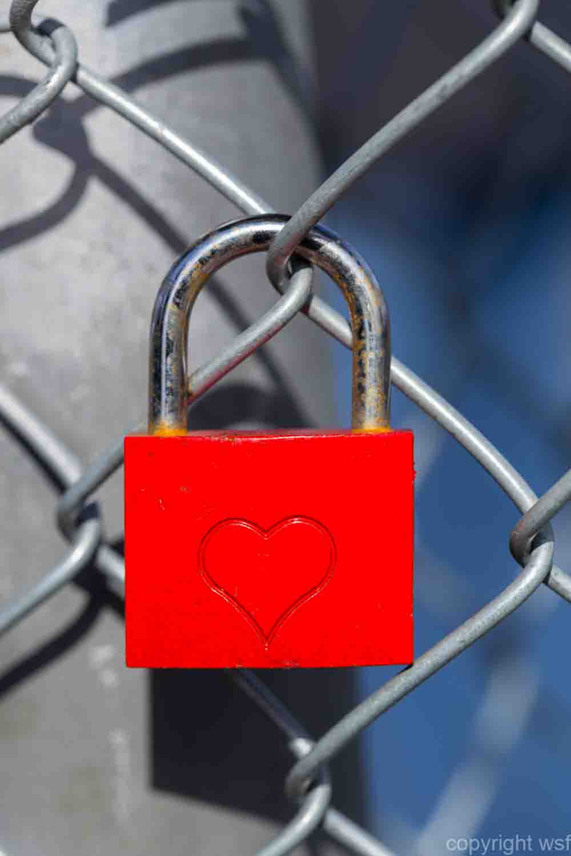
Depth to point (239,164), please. 21.1 centimetres
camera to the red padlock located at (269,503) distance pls 18.8 centimetres
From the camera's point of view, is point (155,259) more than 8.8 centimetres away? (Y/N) Y
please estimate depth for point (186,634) 19.1 centimetres
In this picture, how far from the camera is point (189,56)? 20.6 centimetres
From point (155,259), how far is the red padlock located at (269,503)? 4.4 centimetres
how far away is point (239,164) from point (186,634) 7.3 centimetres
